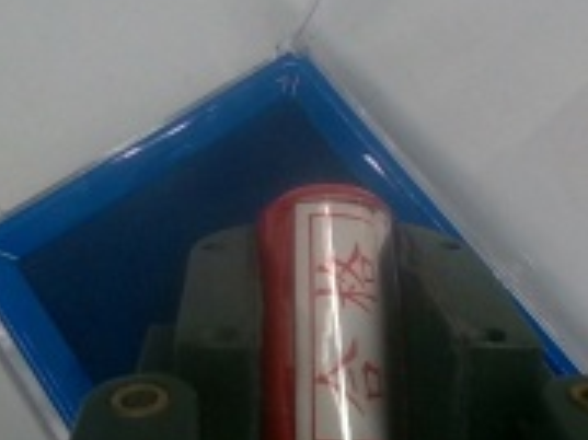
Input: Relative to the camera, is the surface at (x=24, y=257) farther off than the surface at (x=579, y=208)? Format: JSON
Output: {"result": false}
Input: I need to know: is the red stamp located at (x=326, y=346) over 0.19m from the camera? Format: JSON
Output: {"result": false}
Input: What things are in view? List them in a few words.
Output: A cylinder with a label, a box, and gripper jaws
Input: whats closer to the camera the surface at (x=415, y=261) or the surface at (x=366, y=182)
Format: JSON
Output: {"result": "surface at (x=415, y=261)"}
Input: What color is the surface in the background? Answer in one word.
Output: White
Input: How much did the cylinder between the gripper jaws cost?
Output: I can't tell its price from the photo.
